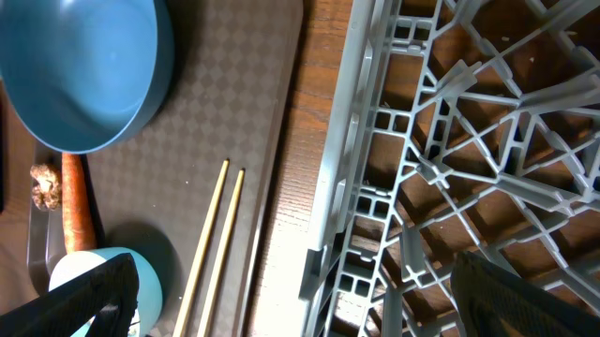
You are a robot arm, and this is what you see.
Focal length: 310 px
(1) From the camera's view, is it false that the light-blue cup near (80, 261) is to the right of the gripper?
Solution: yes
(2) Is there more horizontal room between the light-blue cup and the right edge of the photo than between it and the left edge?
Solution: yes
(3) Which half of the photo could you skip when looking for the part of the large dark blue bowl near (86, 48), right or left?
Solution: right
